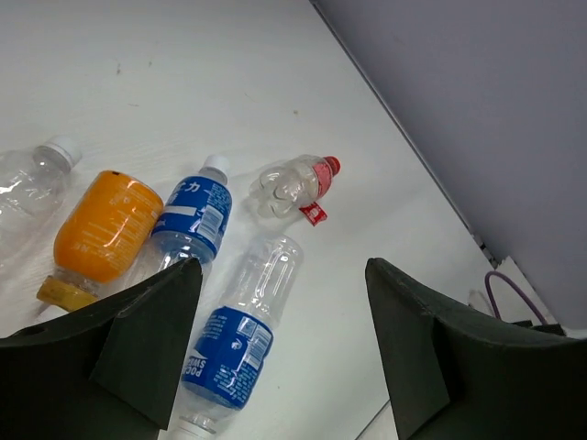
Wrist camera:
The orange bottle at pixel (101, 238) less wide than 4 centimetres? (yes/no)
no
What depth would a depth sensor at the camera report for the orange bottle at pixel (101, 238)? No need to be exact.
28 centimetres
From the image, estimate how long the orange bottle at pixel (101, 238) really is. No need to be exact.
12 centimetres
